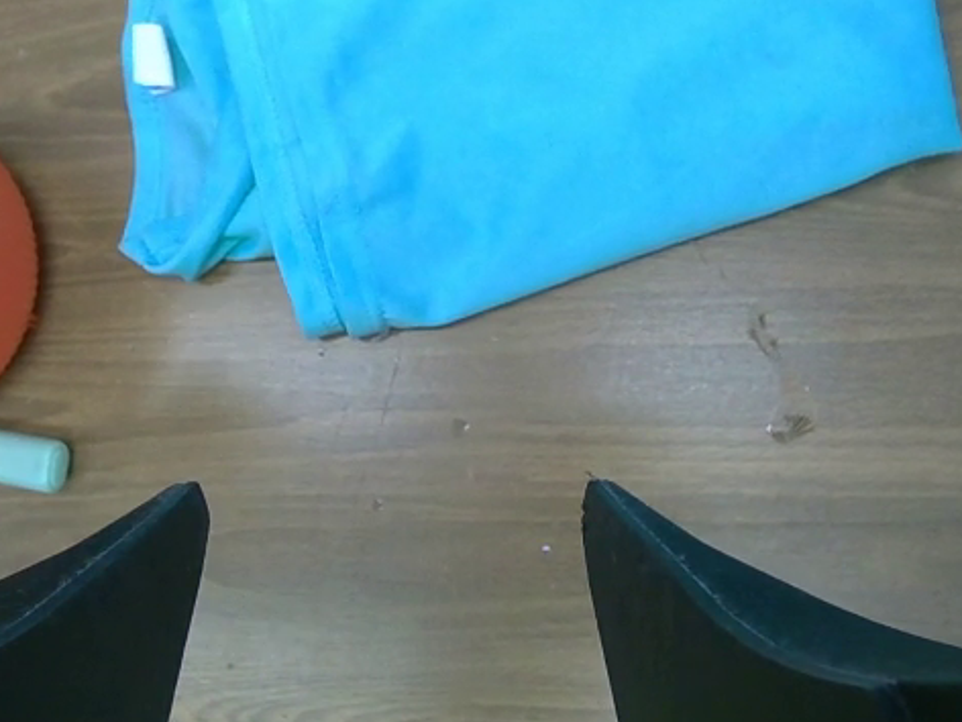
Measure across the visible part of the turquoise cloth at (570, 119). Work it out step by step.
True size: about 32.6 cm
Opposite edges: (133, 119), (956, 119)
Size in the image = 956 - 133 = 823 px
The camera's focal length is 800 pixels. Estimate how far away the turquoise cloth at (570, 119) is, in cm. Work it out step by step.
Depth = focal length * true size / size in the image = 800 * 32.6 / 823 = 31.7 cm
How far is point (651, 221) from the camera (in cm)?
29.5
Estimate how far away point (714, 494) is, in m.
0.302
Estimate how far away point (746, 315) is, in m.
0.301
